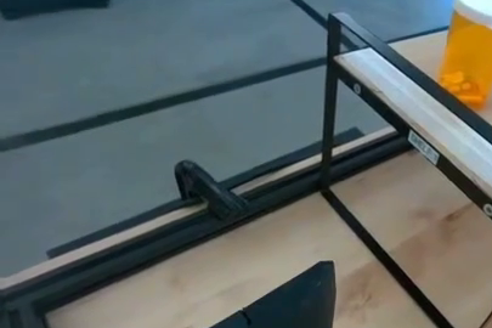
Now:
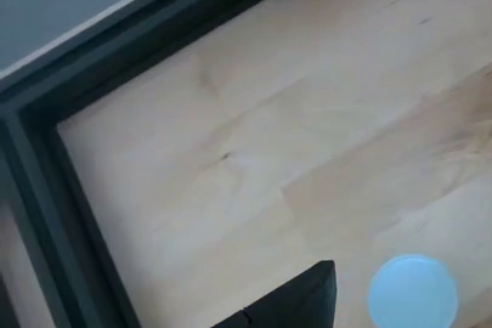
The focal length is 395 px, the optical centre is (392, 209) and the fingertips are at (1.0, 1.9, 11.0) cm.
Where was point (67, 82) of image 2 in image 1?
[74, 284]
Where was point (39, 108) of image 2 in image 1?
[45, 302]
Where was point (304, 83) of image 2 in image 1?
[246, 283]
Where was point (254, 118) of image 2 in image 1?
[210, 304]
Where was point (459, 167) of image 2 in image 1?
[340, 327]
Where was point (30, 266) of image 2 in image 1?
out of view
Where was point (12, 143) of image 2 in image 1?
[20, 325]
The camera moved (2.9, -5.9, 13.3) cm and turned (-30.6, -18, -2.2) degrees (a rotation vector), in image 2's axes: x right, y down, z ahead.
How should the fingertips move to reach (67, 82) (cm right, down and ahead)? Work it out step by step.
Match in image 1: (74, 284)
Lens distortion: small
With the camera's turn undone = (74, 284) rotated by (30.6, 18, 2.2) degrees = (235, 61)
Shift in x = 235 - 67 = 168 px
Pixels from centre = 235 - 392 = -157 px
Depth = (focal length * move right - pixels from centre * move ahead) / shift = (395 * 2.9 - (-157) * 13.3) / 168 = (1145.5 - (-2088.1)) / 168 = 3233.6 / 168 = 19.2 cm
Right of the camera ~ -16.0 cm
Down from the camera ~ -6.3 cm
From the fingertips = (right, down, depth) - fingertips = (-16.0, -6.3, 19.2) - (1.0, 1.9, 11.0) = (-17.0, -8.2, 8.2) cm
Between the fingers? no
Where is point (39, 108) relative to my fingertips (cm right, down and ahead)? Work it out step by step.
Match in image 1: (45, 302)
Lens distortion: small
With the camera's turn undone = (45, 302) rotated by (30.6, 18, 2.2) degrees = (218, 77)
Shift in x = 218 - 39 = 179 px
Pixels from centre = 218 - 392 = -174 px
Depth = (focal length * move right - pixels from centre * move ahead) / shift = (395 * 2.9 - (-174) * 13.3) / 179 = (1145.5 - (-2314.2)) / 179 = 3459.7 / 179 = 19.3 cm
Right of the camera ~ -17.5 cm
Down from the camera ~ -5.0 cm
From the fingertips = (right, down, depth) - fingertips = (-17.5, -5.0, 19.3) - (1.0, 1.9, 11.0) = (-18.5, -6.9, 8.3) cm
Between the fingers? no
